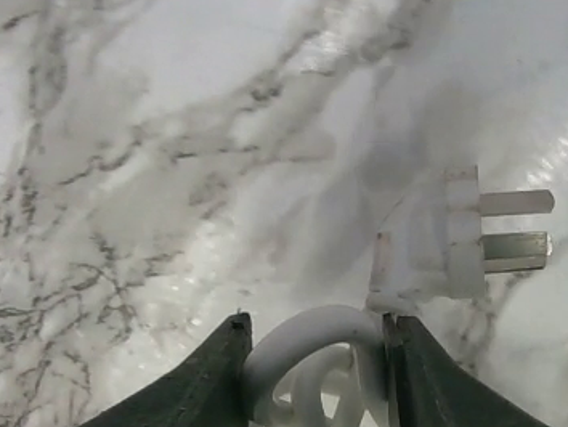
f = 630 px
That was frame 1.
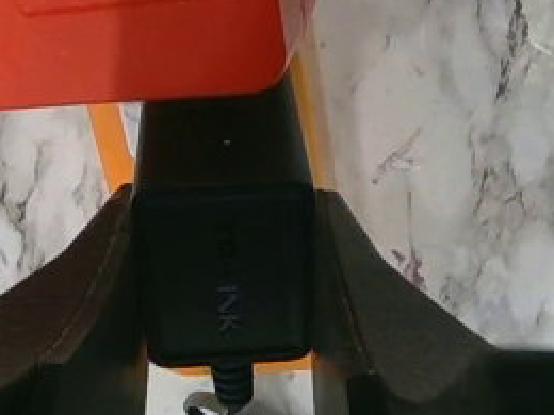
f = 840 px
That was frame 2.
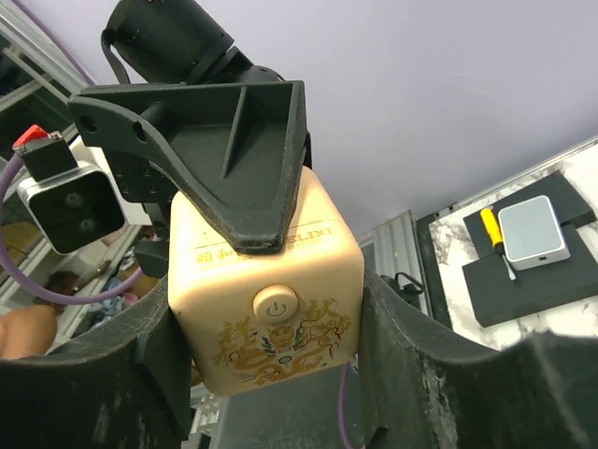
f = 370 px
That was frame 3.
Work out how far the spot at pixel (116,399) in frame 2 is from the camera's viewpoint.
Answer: 0.099 m
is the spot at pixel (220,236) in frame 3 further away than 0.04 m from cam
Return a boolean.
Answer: True
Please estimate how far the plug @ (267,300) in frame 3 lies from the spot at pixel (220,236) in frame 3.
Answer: 0.025 m
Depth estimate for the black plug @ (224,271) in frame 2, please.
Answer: 0.125 m
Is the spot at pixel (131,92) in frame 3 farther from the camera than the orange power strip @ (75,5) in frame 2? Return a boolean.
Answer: True
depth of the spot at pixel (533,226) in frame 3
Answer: 0.510 m
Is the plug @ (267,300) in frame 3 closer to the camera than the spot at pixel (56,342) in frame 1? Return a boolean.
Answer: True
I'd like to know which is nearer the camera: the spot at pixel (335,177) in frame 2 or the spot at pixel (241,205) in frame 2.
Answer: The spot at pixel (241,205) in frame 2
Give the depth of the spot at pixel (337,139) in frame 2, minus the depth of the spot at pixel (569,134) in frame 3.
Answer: -0.417 m
